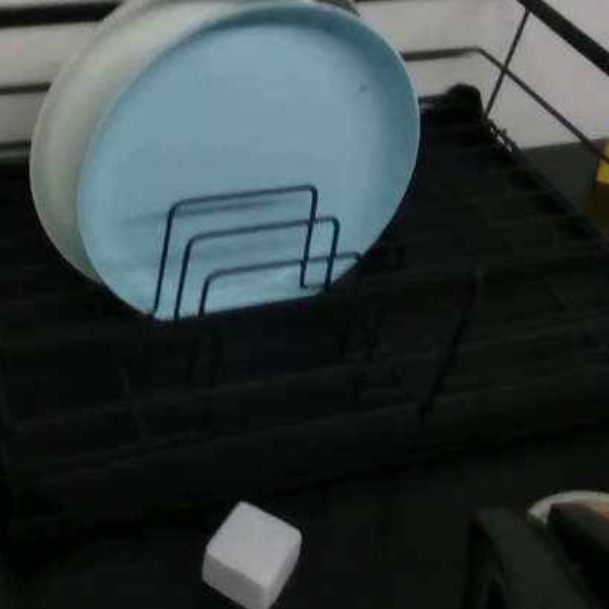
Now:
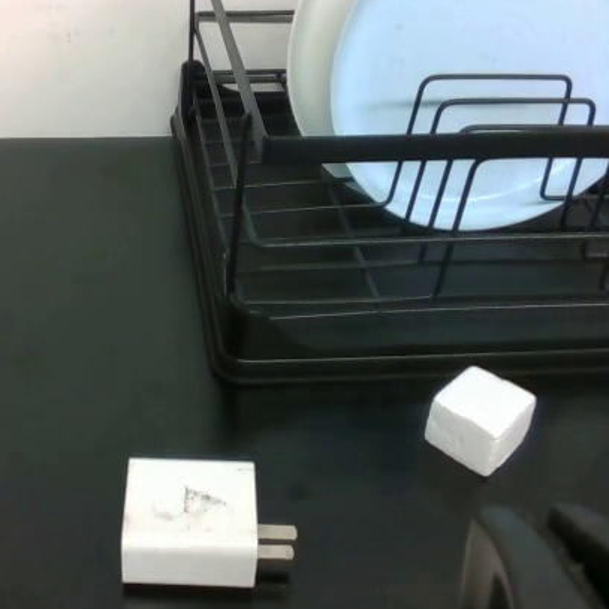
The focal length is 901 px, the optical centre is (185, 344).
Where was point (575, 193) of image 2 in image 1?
[332, 279]
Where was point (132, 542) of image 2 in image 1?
out of view
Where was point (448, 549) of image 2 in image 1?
out of view
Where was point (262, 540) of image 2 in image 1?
out of view
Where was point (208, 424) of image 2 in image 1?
out of view
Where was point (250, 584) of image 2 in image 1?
out of view
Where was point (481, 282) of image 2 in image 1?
[247, 391]
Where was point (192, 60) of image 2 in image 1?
out of view
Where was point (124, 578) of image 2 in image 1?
out of view
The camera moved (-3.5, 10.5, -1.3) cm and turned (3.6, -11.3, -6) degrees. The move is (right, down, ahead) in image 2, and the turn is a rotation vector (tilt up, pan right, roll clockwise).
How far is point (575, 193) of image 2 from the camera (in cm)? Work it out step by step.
Same point in image 1: (332, 279)
Lens distortion: small
Without the rotation = (332, 279) rotated by (-3.6, 11.3, 6) degrees = (526, 360)
Disparity in y = 360 − 193 = 167 px
Pixels from centre = 360 − 344 = 16 px
Depth = (focal length × move down − pixels from centre × move ahead) ÷ disparity = (901 × 10.5 − 16 × (-1.3)) ÷ 167 = (9460.5 − (-20.8)) ÷ 167 = 9481.3 ÷ 167 = 56.8 cm
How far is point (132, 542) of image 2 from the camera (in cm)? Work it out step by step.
Same point in image 1: out of view, so can't triangulate
Depth by eye ≈ 35.8 cm
